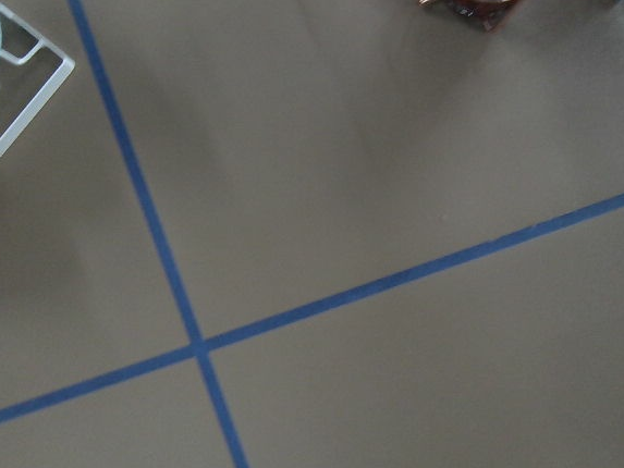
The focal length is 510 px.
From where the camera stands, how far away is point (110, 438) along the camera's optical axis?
1.224ft

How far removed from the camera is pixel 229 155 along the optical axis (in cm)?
38.2

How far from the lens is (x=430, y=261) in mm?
378

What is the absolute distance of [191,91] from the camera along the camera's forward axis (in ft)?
1.257

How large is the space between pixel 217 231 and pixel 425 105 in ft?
0.602

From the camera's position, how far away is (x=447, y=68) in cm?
38.3

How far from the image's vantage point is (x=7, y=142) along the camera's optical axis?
0.380 m

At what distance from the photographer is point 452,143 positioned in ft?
1.250

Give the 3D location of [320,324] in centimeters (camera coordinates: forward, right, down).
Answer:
(37.6, 0.6, 6.7)

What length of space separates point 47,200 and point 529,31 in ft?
1.271

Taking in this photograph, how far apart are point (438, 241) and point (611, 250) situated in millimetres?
129

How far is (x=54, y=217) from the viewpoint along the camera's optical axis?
0.380m

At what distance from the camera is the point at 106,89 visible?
38.3 cm

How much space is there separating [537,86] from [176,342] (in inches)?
13.07

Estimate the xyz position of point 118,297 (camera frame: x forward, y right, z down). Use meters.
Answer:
(0.378, -0.144, 0.047)

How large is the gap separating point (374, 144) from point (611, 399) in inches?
10.13

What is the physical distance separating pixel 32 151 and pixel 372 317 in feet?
0.934

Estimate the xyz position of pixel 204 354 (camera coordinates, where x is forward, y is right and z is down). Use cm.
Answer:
(37.6, -8.0, 8.9)
